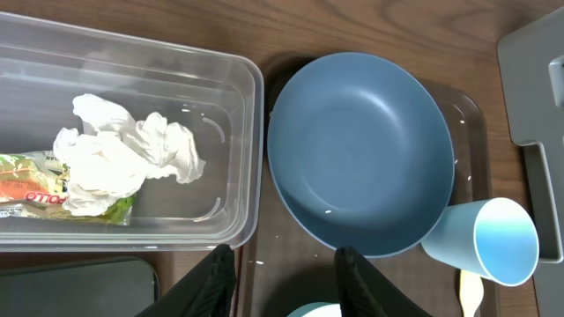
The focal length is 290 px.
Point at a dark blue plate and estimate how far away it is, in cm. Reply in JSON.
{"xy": [361, 154], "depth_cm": 32.5}
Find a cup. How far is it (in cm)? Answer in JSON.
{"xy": [492, 220], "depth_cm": 28.9}
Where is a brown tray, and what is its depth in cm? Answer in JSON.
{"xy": [286, 274], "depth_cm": 28.2}
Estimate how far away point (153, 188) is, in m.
0.261
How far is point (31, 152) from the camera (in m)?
0.222
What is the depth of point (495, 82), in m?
0.411
